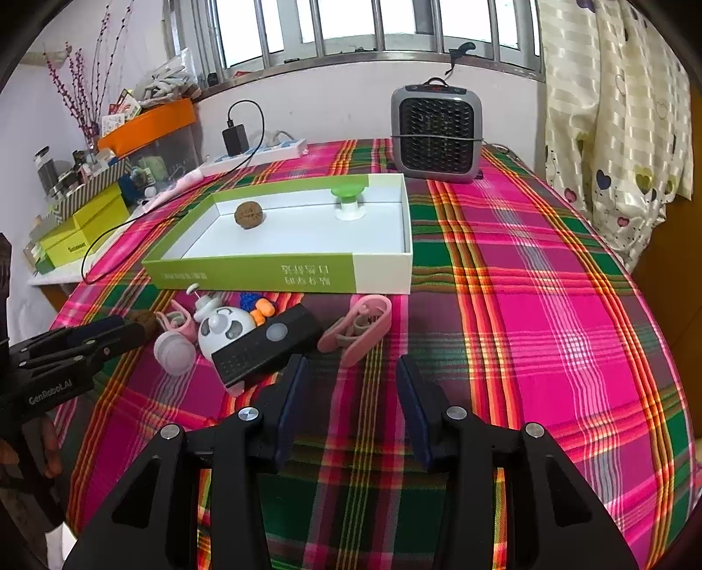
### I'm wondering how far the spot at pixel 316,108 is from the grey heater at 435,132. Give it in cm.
about 40.2 cm

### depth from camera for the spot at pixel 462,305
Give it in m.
about 0.173 m

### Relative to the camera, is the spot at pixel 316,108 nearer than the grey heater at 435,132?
no

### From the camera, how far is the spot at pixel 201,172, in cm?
about 46.1 cm

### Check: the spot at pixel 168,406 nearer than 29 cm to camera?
yes

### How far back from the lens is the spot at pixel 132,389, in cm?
about 14.5 cm

